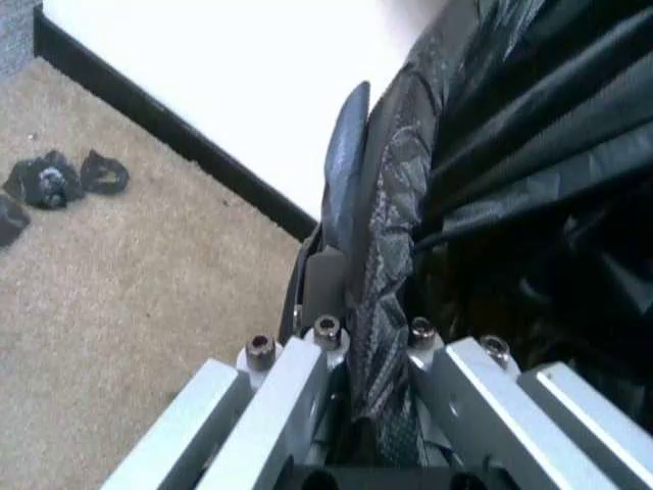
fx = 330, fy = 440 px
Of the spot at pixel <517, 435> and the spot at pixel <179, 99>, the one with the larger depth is the spot at pixel <179, 99>.
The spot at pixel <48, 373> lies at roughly 36.2 centimetres from the camera.
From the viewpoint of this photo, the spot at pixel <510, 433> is 6.5 centimetres away.
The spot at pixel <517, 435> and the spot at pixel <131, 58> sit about 63.0 centimetres from each other.
